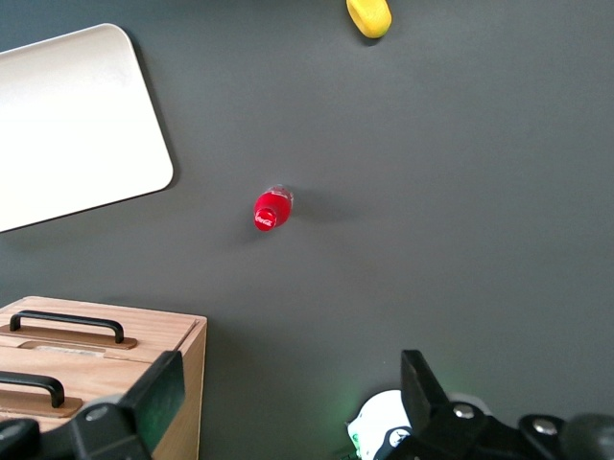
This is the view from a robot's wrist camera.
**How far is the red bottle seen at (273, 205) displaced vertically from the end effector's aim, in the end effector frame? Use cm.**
Just 4.2cm up.

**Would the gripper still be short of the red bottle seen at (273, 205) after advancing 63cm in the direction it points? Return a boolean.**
False

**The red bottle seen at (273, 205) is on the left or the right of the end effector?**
Left, no doubt.

